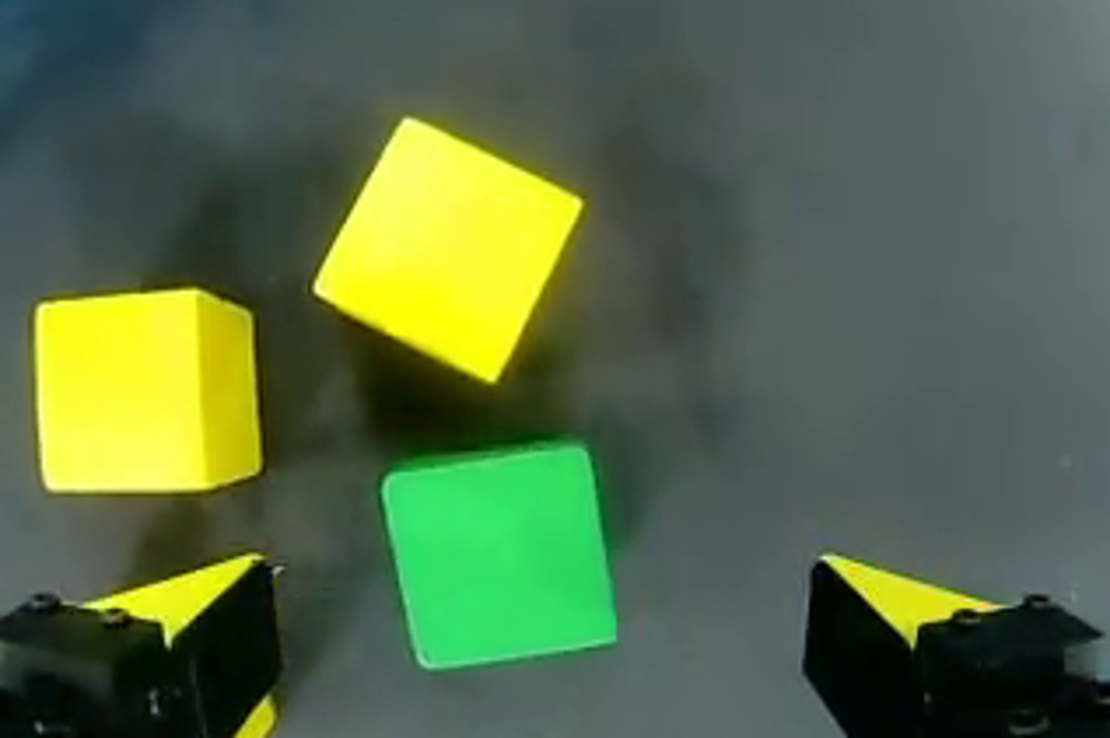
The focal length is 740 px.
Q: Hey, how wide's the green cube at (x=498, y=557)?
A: Around 0.029 m.
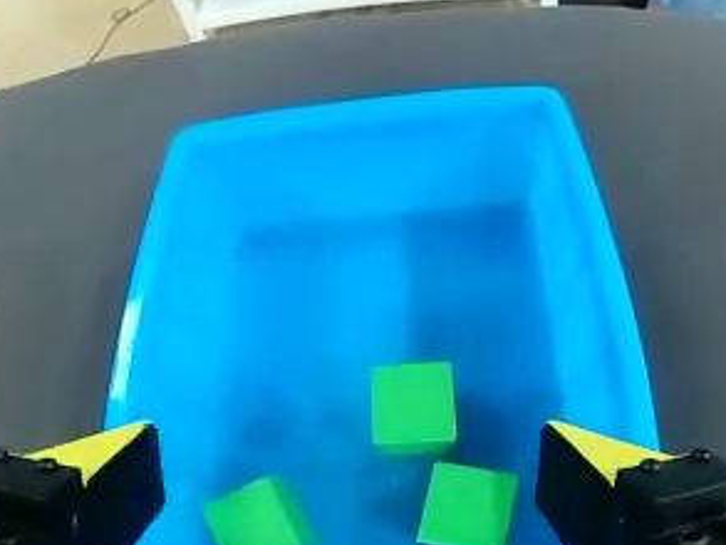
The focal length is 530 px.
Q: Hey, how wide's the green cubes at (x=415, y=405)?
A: Around 0.031 m.
